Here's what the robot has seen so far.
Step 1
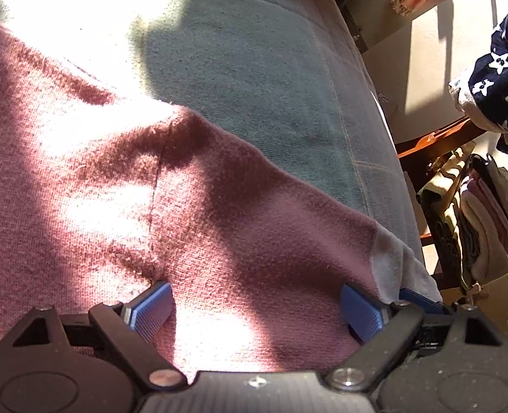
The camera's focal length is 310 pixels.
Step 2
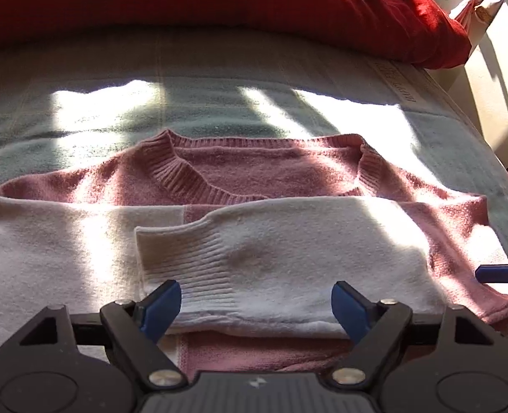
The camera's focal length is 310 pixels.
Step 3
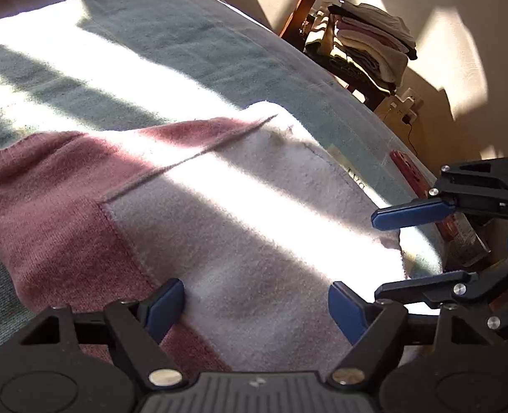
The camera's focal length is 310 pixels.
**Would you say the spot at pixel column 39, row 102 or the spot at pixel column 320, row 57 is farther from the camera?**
the spot at pixel column 320, row 57

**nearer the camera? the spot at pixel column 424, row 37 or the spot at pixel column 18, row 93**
the spot at pixel column 18, row 93

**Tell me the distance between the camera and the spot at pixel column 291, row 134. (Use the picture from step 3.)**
approx. 0.262 m

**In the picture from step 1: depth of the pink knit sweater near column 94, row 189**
approx. 0.136 m

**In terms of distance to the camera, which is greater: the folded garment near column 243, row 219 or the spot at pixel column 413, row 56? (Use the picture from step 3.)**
the spot at pixel column 413, row 56

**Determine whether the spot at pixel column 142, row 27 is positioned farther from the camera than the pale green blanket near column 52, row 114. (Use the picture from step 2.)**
yes

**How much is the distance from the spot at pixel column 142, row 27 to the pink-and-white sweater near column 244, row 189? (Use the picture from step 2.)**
approx. 0.330 m

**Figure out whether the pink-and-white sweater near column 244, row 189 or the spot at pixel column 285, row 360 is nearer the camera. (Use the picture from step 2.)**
the spot at pixel column 285, row 360

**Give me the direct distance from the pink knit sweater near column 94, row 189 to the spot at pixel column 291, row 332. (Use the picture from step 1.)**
approx. 0.137 m

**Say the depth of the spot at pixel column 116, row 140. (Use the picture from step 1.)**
approx. 0.144 m

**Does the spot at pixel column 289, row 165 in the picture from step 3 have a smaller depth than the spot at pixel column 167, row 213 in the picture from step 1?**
no

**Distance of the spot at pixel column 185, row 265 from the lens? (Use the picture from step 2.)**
approx. 0.177 m

